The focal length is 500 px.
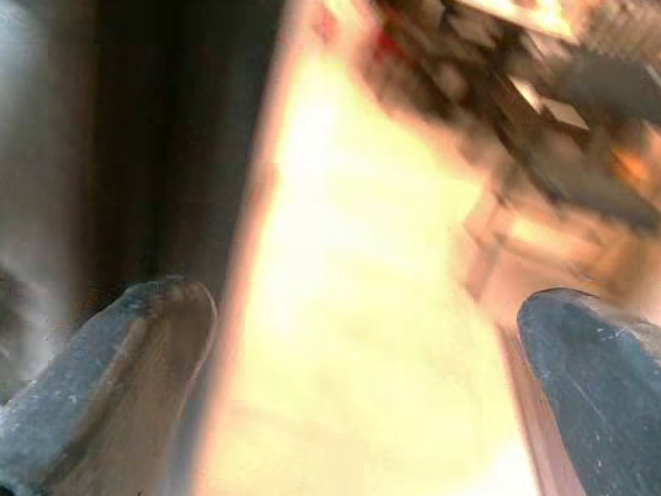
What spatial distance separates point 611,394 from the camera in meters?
0.073

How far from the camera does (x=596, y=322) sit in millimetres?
80

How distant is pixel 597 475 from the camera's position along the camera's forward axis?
76mm

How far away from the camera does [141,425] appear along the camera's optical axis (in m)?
0.069

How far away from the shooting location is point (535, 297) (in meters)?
0.099

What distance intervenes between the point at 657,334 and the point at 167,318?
7.5 centimetres

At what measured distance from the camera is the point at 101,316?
7.5 centimetres

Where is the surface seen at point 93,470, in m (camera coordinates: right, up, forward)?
(-0.029, -0.027, 0.059)

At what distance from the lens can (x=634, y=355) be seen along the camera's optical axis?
7.0 centimetres

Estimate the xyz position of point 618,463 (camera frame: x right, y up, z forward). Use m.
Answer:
(0.041, -0.031, 0.071)

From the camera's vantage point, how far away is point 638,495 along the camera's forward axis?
6.8cm

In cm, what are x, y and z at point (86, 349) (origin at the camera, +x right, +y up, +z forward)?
(-3.3, -1.4, 6.7)

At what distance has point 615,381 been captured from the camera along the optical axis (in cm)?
7.2

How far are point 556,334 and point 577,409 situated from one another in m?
0.013
